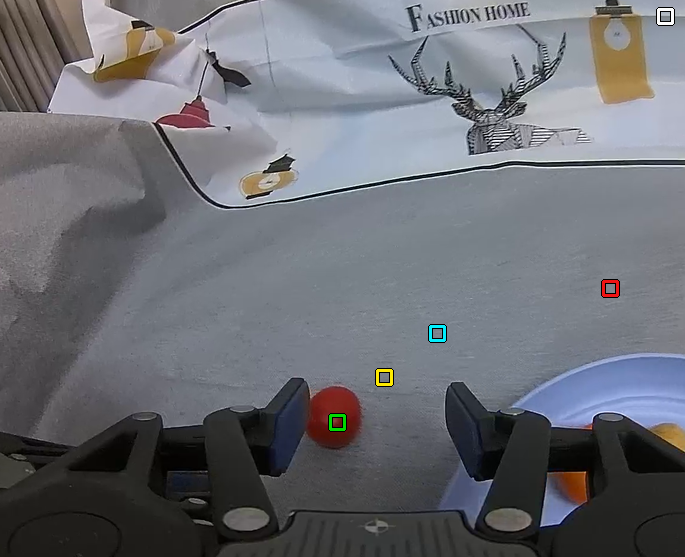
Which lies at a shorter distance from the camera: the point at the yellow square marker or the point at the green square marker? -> The point at the green square marker
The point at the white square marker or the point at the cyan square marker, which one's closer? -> The point at the cyan square marker
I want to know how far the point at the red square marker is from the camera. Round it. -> 24 cm
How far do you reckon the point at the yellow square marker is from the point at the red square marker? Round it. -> 15 cm
